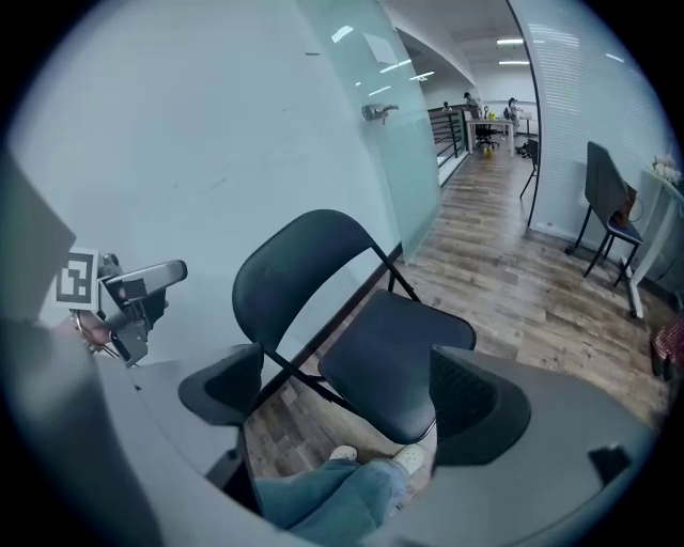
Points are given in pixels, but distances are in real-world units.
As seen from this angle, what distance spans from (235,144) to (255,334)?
617mm

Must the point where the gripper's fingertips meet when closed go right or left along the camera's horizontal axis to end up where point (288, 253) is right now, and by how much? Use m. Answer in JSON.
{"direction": "left", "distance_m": 0.132}

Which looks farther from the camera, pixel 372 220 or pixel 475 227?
pixel 475 227

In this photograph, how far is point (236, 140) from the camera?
1.347ft

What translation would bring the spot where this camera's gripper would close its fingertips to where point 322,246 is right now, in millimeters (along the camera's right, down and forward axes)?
(-50, -117, 326)

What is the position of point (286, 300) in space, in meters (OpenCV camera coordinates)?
(-0.141, 0.077, 0.387)

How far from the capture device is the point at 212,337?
54.3 cm

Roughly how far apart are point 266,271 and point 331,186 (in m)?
0.56

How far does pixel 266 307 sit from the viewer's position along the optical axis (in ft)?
1.18

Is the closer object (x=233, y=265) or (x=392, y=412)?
(x=392, y=412)

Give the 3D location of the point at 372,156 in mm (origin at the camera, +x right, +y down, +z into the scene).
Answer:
(170, -663, 823)

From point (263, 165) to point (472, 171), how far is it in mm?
3142

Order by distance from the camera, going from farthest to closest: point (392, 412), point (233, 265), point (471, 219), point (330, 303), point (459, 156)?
point (459, 156) → point (471, 219) → point (330, 303) → point (233, 265) → point (392, 412)

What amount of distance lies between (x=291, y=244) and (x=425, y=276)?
99.4cm

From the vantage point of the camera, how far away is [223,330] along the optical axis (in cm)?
57.3

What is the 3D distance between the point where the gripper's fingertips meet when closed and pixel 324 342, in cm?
99.6

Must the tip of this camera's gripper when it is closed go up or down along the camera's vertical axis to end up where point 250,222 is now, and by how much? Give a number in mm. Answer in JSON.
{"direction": "up", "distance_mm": 229}

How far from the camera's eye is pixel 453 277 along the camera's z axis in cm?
97.2

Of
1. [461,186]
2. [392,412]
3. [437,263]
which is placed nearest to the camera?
[392,412]

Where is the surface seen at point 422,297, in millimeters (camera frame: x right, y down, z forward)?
(510, 179, 970)

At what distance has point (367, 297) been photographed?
44.24 inches

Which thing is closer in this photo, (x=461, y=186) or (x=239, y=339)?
(x=239, y=339)

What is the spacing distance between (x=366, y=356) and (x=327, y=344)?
585 millimetres

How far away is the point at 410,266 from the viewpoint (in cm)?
118.7

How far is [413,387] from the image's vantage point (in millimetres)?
353

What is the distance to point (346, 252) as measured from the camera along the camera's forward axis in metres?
0.47

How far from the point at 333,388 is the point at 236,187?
747 millimetres
